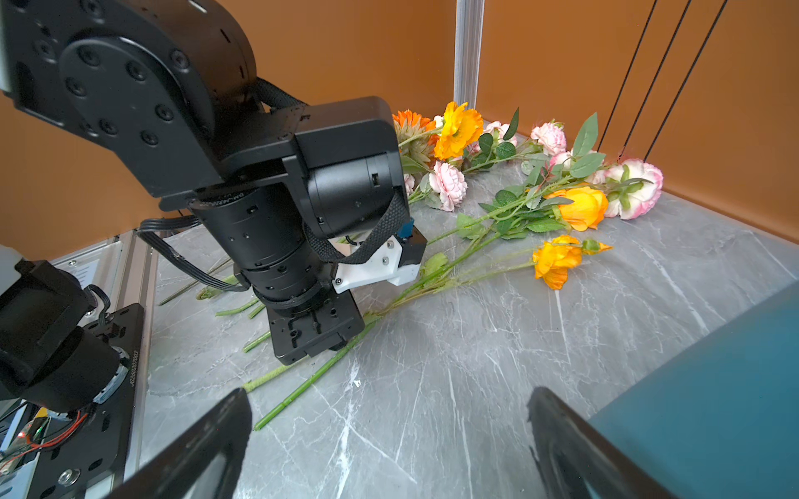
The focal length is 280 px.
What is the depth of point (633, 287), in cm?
31.6
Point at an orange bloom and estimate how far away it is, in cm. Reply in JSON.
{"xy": [462, 132], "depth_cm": 33.3}
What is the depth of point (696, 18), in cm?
35.7
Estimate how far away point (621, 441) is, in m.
0.127
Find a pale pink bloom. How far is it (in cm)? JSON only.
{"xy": [447, 182], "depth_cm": 42.3}
